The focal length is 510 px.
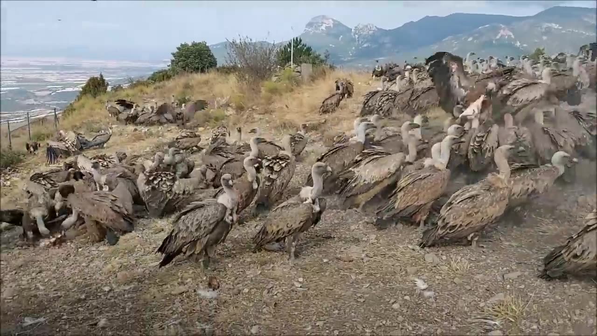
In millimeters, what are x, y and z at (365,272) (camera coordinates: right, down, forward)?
(492, 770, 3748)

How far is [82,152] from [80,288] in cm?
480

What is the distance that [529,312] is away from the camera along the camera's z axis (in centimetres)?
311

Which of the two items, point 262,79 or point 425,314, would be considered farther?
point 262,79

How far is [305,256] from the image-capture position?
4129 millimetres

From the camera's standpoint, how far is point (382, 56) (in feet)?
14.2

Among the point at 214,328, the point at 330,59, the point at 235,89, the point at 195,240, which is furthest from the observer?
the point at 235,89

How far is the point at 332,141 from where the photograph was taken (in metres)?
7.69

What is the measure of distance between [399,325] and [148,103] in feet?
31.3

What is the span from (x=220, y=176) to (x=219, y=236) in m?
1.96

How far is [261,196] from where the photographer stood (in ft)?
16.9

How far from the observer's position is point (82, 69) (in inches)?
131

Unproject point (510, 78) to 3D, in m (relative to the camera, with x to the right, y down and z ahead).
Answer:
(3.03, -1.28, 7.31)

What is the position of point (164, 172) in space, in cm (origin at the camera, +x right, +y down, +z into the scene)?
(-141, 5, 535)

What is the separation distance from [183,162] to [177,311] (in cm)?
318

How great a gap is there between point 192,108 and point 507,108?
606 cm

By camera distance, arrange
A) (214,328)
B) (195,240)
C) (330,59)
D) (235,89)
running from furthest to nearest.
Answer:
(235,89) > (330,59) > (195,240) > (214,328)

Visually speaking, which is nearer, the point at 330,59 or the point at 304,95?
the point at 330,59

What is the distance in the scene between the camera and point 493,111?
246 inches

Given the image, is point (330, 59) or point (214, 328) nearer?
point (214, 328)

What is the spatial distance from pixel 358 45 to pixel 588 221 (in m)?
2.08

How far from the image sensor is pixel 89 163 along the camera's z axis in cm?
609

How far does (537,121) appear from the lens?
529 cm
